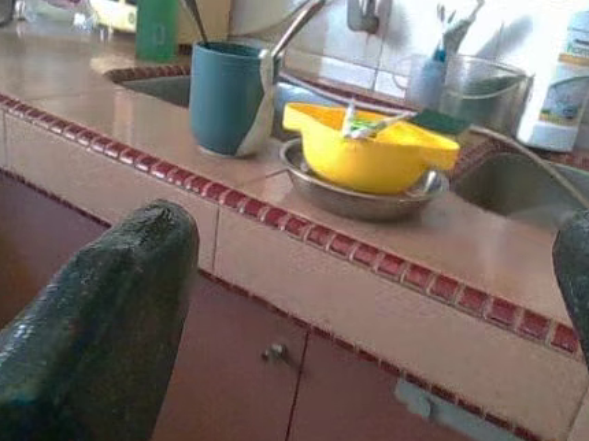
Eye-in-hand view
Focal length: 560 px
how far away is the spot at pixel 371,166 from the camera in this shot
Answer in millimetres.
411 millimetres.
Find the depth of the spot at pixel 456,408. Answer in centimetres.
43.0 centimetres.
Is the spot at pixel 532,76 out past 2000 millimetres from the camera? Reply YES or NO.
NO.
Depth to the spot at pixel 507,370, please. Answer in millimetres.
340 millimetres.
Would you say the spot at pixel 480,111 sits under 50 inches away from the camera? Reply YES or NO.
YES.
